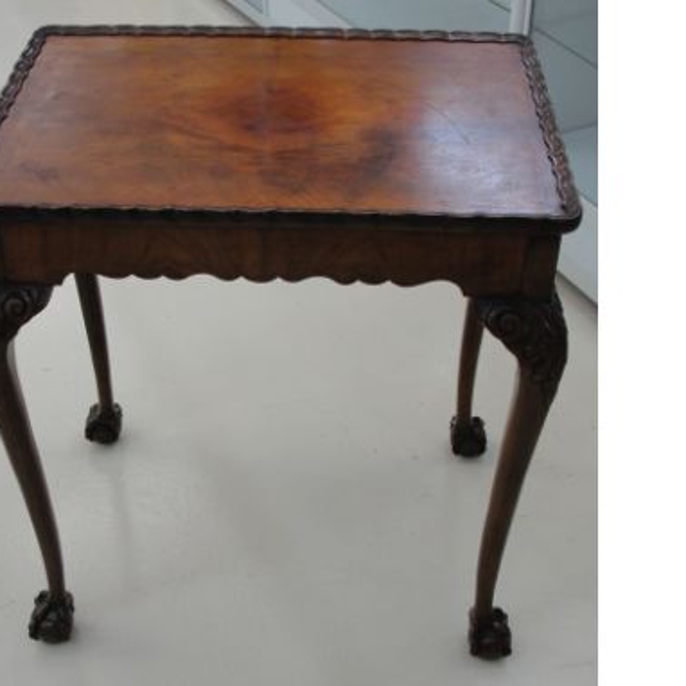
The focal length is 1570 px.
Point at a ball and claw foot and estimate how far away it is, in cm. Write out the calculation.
Location: (52, 618)
Edges: (43, 640), (65, 591)
Size in the image = √((65 - 43)² + (640 - 591)²) = 54 px
Real size ≈ 6.9 cm
Distance from the camera = focal length × real size / size in the image = 1570 × 6.9 / 54 = 200.6 cm
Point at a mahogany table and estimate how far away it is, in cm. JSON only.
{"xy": [268, 211], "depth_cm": 166.9}
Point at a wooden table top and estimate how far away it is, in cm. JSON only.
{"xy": [268, 130], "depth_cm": 180.9}
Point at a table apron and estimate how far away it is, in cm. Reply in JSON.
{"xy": [270, 252], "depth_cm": 171.2}
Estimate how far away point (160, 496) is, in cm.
227.4
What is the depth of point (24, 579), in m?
2.149
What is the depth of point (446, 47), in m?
1.987
